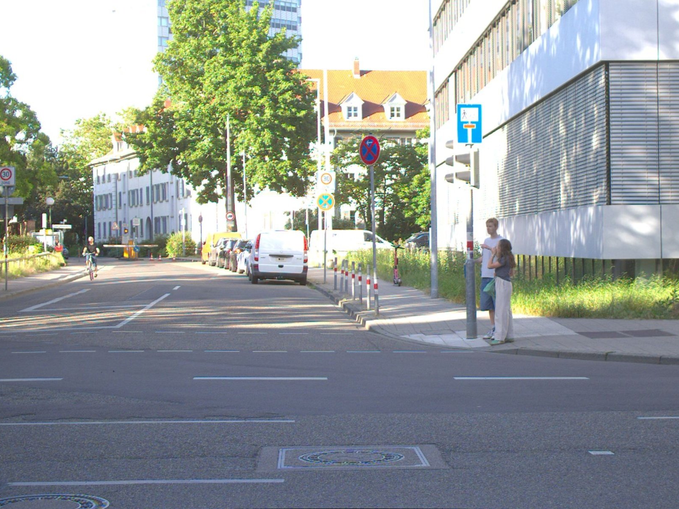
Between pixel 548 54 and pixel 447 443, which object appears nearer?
pixel 447 443

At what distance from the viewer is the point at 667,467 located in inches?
376

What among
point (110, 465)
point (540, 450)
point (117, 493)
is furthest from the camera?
point (540, 450)

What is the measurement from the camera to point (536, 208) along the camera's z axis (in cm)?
4416

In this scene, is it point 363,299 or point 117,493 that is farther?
point 363,299

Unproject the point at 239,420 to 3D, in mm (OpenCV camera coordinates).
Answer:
(-849, 1409, 12430)

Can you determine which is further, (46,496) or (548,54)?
(548,54)

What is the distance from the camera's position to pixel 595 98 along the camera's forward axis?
3423cm

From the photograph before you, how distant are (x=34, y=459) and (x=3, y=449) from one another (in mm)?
680

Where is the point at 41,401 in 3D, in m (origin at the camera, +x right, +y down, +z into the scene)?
(-2.88, 1.41, 14.08)

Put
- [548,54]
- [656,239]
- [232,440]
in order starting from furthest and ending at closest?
[548,54] > [656,239] > [232,440]

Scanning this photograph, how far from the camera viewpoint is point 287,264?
48034 millimetres

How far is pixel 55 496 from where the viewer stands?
8740 mm

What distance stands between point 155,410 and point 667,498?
580 cm

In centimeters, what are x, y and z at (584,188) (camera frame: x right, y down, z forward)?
(604, -162, 3574)

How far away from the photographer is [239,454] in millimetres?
10407

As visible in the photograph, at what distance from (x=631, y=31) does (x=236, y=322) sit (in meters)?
10.8

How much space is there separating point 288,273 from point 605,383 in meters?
32.3

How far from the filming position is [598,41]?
3307 centimetres

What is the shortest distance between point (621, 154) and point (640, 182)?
28.4 inches

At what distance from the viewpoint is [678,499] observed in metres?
8.48

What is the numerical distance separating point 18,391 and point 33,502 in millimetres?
6571

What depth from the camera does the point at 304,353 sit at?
67.7ft
